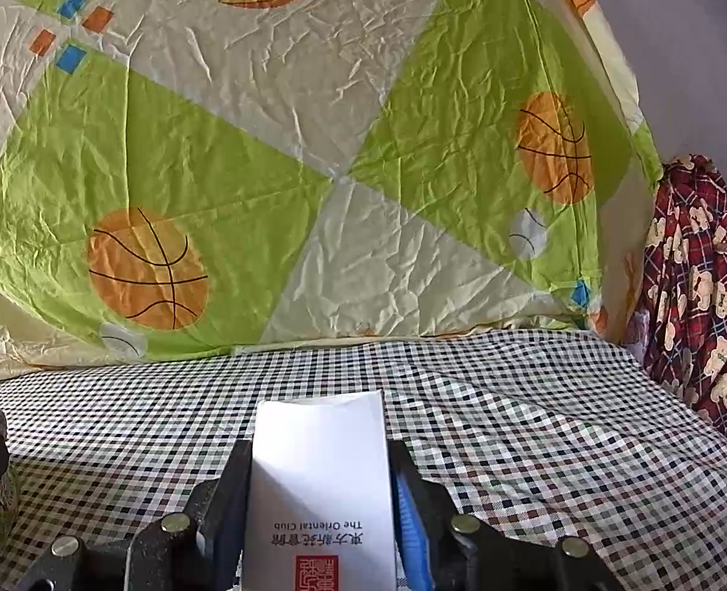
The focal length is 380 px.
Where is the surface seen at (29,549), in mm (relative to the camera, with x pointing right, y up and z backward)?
(-216, -158, -131)

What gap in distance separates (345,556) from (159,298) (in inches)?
16.18

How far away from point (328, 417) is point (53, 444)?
0.335m

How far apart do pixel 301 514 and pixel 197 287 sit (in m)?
0.379

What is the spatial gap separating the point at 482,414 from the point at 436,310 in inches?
7.11

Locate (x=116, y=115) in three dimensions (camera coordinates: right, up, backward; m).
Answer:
(-0.276, 0.226, -0.341)

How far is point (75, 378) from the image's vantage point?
390mm

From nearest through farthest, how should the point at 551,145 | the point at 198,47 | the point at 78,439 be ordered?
the point at 78,439 < the point at 198,47 < the point at 551,145

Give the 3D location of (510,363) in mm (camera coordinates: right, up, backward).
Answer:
(164, -70, -394)

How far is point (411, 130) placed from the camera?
0.418 m

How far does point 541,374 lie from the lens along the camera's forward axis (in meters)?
0.375

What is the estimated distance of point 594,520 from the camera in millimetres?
178

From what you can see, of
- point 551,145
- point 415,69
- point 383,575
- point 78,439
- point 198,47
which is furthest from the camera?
point 551,145

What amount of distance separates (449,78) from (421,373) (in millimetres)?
355

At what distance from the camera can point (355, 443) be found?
99mm

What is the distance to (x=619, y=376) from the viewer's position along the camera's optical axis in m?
0.364

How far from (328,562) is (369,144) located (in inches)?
16.31

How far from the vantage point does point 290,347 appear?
1.517ft

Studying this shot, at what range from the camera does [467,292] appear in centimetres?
47.3

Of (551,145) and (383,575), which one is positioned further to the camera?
(551,145)

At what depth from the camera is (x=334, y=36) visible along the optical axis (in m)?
0.376

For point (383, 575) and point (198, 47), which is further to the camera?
point (198, 47)

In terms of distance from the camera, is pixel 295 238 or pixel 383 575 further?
pixel 295 238
